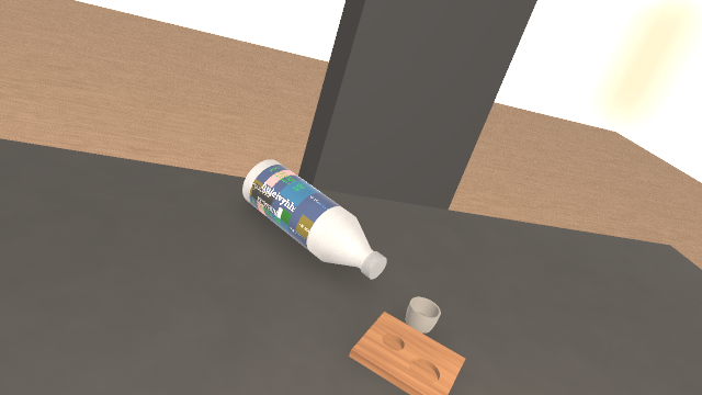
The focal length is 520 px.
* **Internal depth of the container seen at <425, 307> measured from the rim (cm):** 2
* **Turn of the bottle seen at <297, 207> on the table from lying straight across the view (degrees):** 42
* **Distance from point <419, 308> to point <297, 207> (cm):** 18
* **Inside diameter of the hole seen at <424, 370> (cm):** 3
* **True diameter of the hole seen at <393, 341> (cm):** 2
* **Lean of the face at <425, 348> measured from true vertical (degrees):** 90
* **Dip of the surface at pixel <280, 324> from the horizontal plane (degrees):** 0
